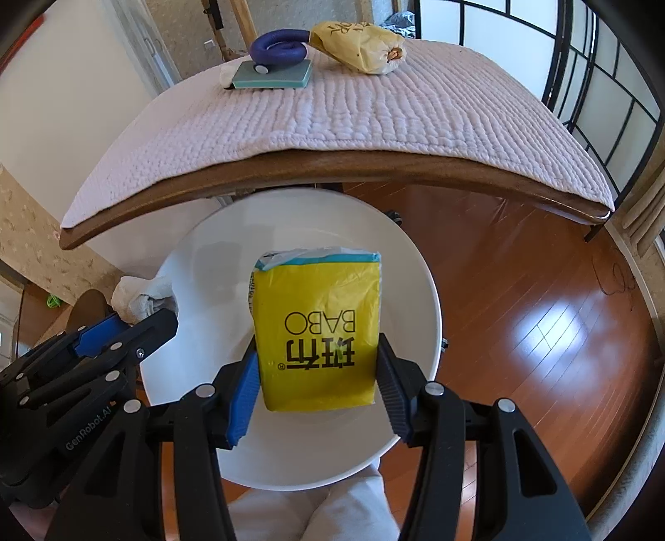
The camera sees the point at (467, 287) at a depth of 96 cm.
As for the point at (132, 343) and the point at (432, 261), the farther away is the point at (432, 261).
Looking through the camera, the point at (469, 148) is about 14 cm away.
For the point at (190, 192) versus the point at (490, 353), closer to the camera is the point at (190, 192).
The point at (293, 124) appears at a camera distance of 18 cm.
